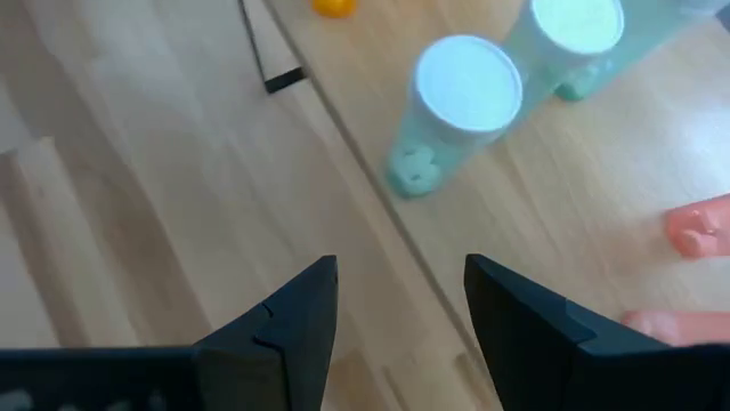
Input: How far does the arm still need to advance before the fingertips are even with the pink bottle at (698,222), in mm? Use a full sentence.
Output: Moving straight along its axis, the tool tip reaches the level of the pink bottle at (698,222) after 42 millimetres.
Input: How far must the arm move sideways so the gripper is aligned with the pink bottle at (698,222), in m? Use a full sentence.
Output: To line the gripper up with the pink bottle at (698,222), it needs to move 0.122 metres right.
